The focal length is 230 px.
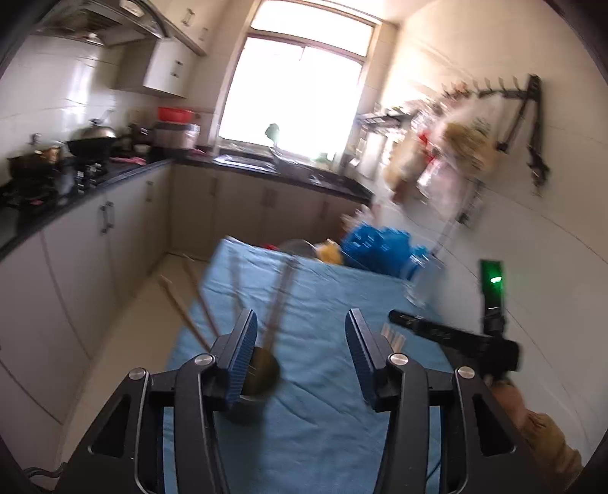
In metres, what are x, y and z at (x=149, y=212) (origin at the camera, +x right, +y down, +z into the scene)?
(-0.941, -0.256, 1.202)

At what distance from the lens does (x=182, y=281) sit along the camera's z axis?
57.51 inches

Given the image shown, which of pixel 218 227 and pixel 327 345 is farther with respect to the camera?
pixel 218 227

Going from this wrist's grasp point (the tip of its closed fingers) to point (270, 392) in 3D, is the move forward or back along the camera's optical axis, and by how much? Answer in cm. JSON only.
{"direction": "forward", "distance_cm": 10.0}

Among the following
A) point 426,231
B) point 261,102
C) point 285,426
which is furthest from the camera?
point 261,102

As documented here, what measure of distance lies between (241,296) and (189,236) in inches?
54.69

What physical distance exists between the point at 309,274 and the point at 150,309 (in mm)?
1087

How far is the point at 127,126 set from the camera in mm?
1175

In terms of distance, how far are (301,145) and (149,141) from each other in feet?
4.312

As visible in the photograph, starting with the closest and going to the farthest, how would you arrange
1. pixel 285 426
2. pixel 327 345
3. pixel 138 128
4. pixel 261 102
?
pixel 285 426 → pixel 327 345 → pixel 138 128 → pixel 261 102

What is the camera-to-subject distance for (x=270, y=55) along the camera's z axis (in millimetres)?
1540

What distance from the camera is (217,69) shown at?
4.831ft

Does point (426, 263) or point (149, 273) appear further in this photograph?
point (149, 273)

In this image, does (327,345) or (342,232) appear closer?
(327,345)

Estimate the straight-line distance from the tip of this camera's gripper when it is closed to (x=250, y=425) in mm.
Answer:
252

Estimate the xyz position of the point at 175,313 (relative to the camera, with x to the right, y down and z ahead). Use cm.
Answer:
(-75.0, 34.8, 121.2)

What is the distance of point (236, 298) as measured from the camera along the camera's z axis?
1.609 ft

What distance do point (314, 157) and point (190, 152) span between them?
3.572 ft

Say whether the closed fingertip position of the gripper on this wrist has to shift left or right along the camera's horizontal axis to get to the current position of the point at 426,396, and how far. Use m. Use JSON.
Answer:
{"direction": "right", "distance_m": 0.040}

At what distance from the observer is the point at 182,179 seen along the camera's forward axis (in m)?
1.435

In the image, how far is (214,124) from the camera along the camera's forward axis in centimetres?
172.9

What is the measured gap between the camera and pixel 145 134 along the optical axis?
1.304m

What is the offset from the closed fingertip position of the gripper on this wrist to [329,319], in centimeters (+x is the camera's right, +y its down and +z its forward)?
(6.3, 11.3, 39.2)

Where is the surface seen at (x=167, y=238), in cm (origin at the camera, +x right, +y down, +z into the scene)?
(-106.1, -12.5, 163.2)

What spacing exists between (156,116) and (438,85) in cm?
215.6

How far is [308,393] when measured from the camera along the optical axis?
0.337m

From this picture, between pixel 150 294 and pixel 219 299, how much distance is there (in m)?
1.129
